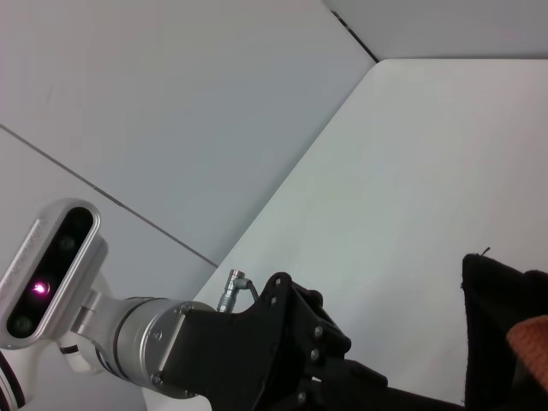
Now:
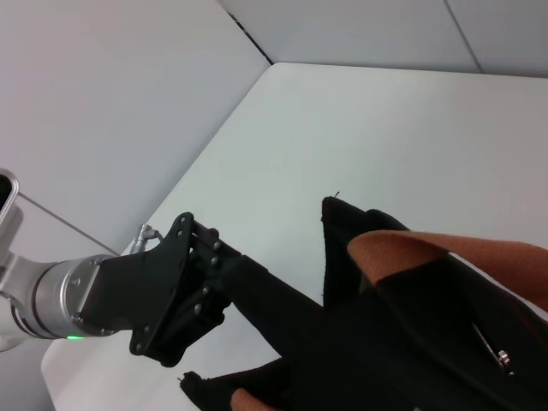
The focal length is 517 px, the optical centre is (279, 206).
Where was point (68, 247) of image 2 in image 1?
[166, 257]
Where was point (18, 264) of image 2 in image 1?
[100, 303]
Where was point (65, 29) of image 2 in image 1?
[164, 36]
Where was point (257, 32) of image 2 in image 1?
[361, 28]
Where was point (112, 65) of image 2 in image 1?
[210, 71]
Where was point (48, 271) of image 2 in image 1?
[132, 313]
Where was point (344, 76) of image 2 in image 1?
[464, 71]
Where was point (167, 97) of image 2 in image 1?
[265, 102]
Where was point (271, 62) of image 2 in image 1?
[377, 60]
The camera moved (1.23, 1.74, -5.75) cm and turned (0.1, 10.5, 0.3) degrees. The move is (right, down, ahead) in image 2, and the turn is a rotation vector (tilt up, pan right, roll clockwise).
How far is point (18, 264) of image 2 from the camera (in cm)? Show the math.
Match in image 1: (100, 303)
Lens distortion: small
Corrected for the turn = (100, 303) rotated by (-0.1, -10.5, -0.3) degrees = (-14, 314)
Disparity in y = 314 − 264 = 50 px
Pixels from centre = 314 − 206 = 108 px
Depth = (focal length × move down − pixels from centre × move ahead) / disparity = (517 × 1.74 − 108 × (-5.75)) / 50 = (899.58 − (-621)) / 50 = 1520.58 / 50 = 30.4 cm
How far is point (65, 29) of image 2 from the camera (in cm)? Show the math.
Match in image 1: (164, 36)
Lens distortion: small
Corrected for the turn = (164, 36) rotated by (-0.1, -10.5, -0.3) degrees = (58, 28)
Disparity in x = 58 − 65 = -7 px, too small to triangulate
Depth by eye ≈ 69.9 cm
